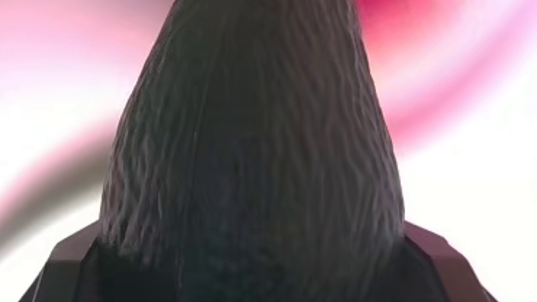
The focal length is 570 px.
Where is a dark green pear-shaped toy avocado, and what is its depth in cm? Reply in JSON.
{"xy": [254, 205], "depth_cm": 10.1}
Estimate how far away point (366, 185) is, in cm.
10.9
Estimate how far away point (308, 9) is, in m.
0.105
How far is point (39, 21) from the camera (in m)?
0.176
